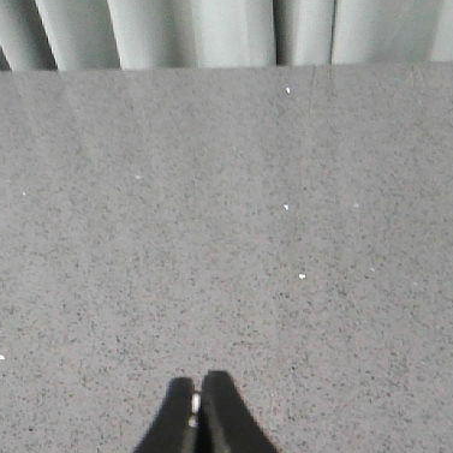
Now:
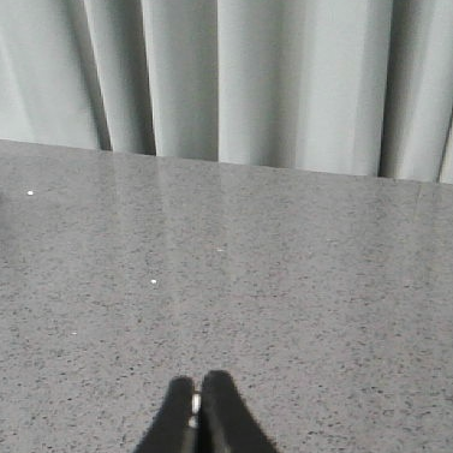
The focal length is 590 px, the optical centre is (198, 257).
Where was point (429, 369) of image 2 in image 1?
[325, 268]
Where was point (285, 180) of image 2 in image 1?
[189, 84]
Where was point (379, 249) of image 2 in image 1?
[280, 151]
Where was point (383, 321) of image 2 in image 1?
[287, 228]
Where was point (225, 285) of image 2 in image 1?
[147, 214]
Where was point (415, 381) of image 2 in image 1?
[314, 281]
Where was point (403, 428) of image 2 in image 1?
[305, 325]
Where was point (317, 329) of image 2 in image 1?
[232, 246]
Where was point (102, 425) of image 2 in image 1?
[64, 371]
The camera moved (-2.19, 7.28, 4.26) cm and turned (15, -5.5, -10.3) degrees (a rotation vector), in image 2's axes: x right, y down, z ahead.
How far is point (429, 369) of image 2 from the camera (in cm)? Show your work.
In image 1: (325, 268)
Lens distortion: small
Corrected for the turn = (325, 268) rotated by (-15, 5.5, 10.3) degrees = (374, 459)
Disparity in y = 459 - 369 = 90 px
Pixels from centre = 459 - 257 = 202 px
Depth = (focal length * move down - pixels from centre * move ahead) / disparity = (590 * 7.28 - 202 * 4.26) / 90 = (4295.2 - 860.52) / 90 = 3434.68 / 90 = 38.2 cm
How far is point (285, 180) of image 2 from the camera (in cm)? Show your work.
In image 1: (189, 84)
Lens distortion: small
Corrected for the turn = (189, 84) rotated by (-15, 5.5, 10.3) degrees = (261, 248)
Disparity in y = 248 - 180 = 68 px
Pixels from centre = 248 - 257 = -9 px
Depth = (focal length * move down - pixels from centre * move ahead) / disparity = (590 * 7.28 - (-9) * 4.26) / 68 = (4295.2 - (-38.34)) / 68 = 4333.54 / 68 = 63.7 cm
